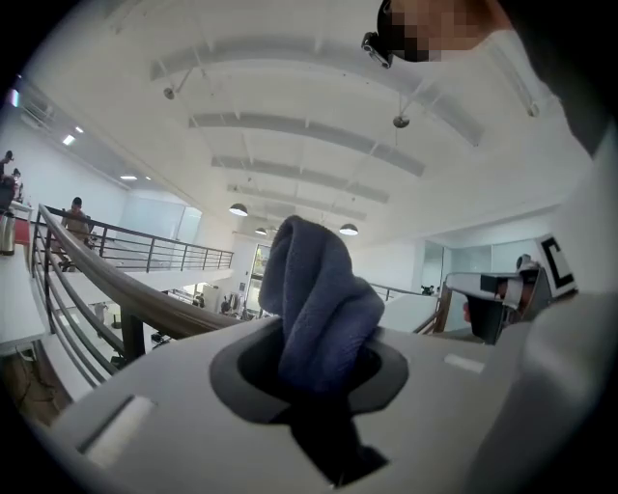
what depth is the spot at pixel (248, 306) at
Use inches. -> 258 inches.
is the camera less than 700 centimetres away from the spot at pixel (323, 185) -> Yep.
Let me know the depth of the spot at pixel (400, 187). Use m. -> 3.09 metres.
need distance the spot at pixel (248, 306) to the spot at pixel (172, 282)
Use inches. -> 172 inches.
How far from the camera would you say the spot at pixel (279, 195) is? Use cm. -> 459 centimetres.
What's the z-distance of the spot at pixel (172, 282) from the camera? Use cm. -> 270 centimetres.
